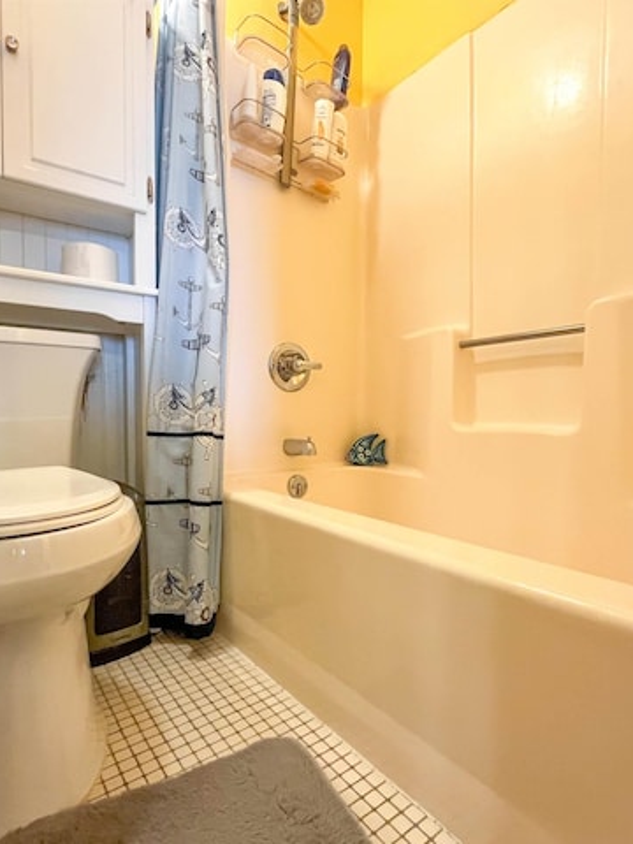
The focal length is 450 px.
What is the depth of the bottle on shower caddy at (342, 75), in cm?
161.2
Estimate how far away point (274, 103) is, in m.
1.41
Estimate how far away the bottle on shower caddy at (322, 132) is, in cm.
152.1
